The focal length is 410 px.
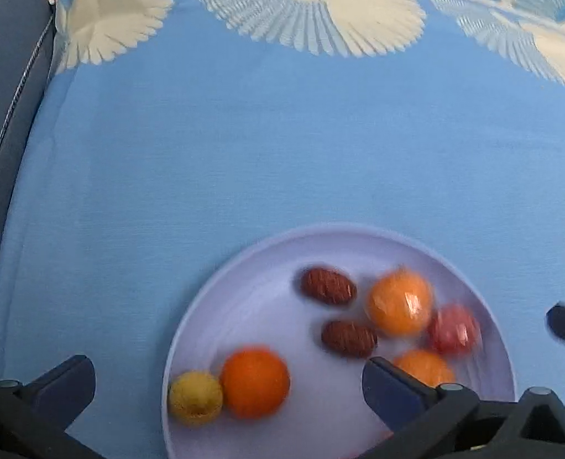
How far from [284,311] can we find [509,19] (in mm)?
536

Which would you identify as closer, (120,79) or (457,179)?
(457,179)

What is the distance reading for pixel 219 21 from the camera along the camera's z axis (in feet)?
1.283

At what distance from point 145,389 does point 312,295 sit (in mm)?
106

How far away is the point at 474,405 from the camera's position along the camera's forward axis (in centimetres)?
8.5

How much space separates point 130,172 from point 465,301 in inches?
9.48

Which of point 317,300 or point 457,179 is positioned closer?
point 317,300

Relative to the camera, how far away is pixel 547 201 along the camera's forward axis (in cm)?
30.5

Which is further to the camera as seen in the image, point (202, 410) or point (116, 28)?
point (116, 28)

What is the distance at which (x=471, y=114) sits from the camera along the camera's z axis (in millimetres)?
349

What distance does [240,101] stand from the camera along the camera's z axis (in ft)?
1.085

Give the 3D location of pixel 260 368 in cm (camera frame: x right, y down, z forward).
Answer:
(-1.0, 6.6, 18.9)

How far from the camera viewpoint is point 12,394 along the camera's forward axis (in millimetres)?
77

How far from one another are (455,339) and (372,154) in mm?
158

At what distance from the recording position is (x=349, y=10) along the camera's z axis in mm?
419

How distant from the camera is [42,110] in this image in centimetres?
30.1

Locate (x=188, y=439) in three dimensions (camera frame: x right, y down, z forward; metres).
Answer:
(-0.044, 0.103, 0.178)

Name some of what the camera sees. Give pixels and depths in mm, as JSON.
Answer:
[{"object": "blue cloth", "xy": [244, 140], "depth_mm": 307}, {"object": "wrapped red fruit", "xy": [455, 328], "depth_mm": 212}, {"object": "pale plate", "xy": [221, 312], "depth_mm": 216}, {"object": "yellow fruit", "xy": [195, 397], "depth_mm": 178}]
